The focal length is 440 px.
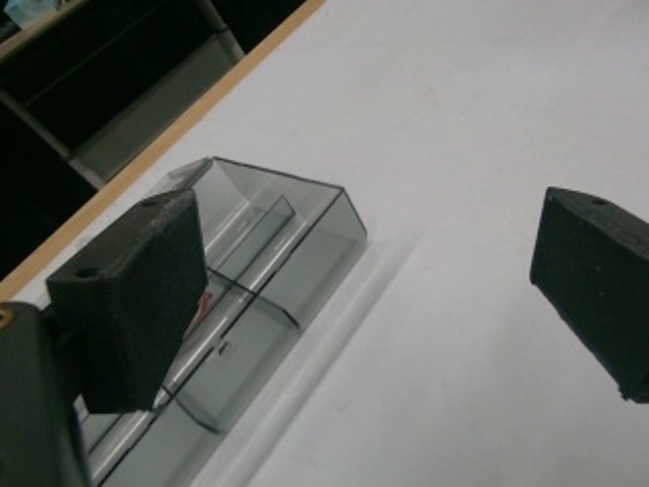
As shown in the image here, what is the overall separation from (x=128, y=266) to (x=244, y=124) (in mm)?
378

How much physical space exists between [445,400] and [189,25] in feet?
5.550

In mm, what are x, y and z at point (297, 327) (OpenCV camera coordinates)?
(-13, 42, 221)

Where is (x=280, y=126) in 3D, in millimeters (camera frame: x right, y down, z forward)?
(-38, -104, 394)

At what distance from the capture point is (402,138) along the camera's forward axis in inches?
12.19

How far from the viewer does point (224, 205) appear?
1.033 feet

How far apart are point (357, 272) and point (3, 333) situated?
186 millimetres

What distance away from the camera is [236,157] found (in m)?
0.388

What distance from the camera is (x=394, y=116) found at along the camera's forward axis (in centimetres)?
33.4

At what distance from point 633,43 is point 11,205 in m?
1.589

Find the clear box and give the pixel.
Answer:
[244,295]

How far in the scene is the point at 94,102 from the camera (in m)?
1.437

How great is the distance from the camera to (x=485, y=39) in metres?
0.364

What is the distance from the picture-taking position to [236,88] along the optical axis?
0.509 m

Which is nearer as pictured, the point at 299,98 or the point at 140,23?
the point at 299,98

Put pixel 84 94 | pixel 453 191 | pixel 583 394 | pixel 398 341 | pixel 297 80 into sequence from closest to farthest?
1. pixel 583 394
2. pixel 398 341
3. pixel 453 191
4. pixel 297 80
5. pixel 84 94

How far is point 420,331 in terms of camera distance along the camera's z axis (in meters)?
0.199
